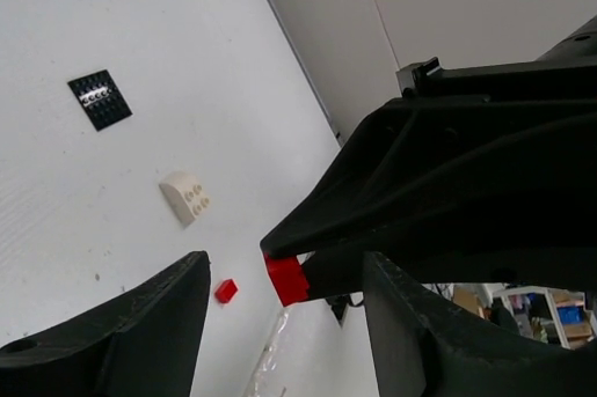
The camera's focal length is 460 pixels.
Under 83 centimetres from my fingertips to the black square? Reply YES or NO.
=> YES.
